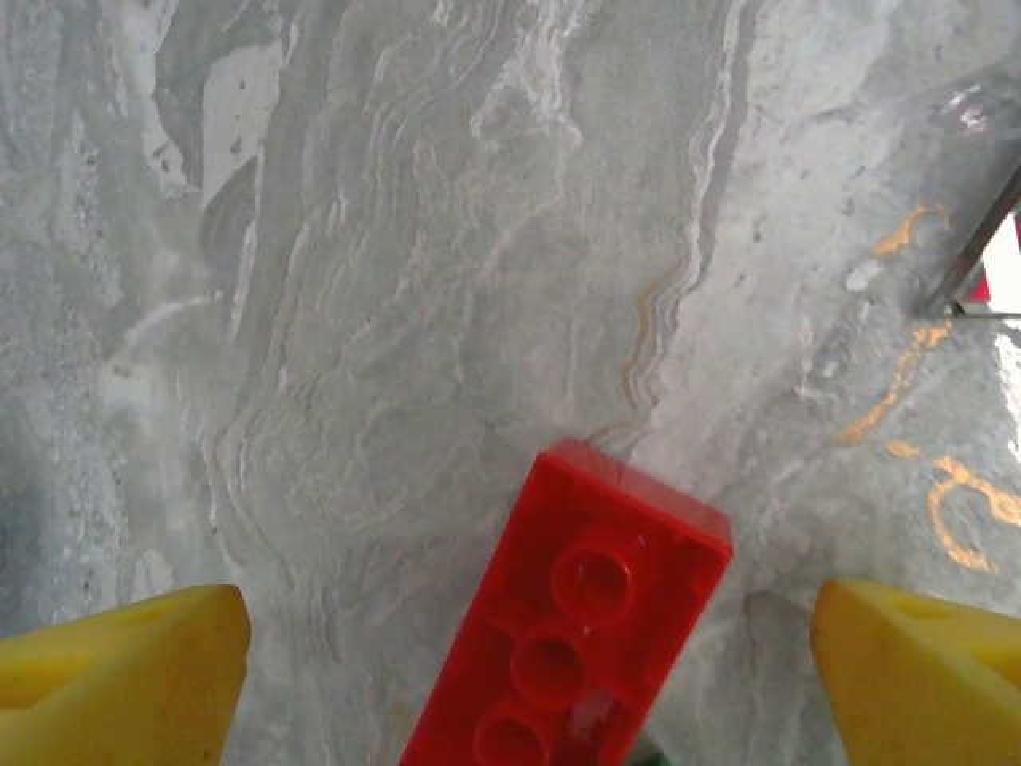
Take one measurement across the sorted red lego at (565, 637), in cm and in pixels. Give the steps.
Real size: about 3.2 cm
Endpoints: (475, 597), (663, 682)
Size in the image = sqrt((663 - 475)^2 + (682 - 597)^2) = 206 px
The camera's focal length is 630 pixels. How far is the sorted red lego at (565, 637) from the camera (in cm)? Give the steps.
Depth = focal length * real size / size in the image = 630 * 3.2 / 206 = 9.8 cm
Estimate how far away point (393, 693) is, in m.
0.132
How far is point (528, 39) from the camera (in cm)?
11.5
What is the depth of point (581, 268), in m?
0.115
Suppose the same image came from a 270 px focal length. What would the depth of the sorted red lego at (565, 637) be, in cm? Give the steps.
Depth = focal length * real size / size in the image = 270 * 3.2 / 206 = 4.2 cm
